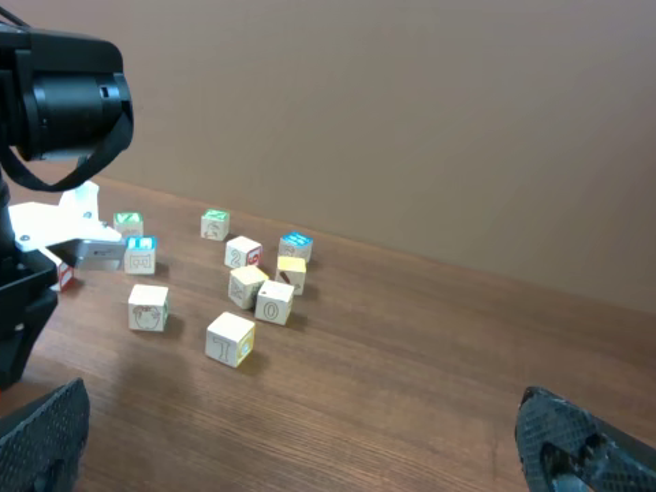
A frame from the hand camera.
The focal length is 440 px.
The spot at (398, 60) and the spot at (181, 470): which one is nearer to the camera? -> The spot at (181, 470)
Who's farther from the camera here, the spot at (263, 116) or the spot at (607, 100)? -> The spot at (263, 116)
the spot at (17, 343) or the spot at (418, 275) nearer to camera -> The spot at (17, 343)
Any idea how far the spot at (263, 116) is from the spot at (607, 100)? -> 41.4 cm
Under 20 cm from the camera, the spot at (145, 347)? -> No
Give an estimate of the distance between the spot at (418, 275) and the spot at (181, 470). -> 37.8 cm
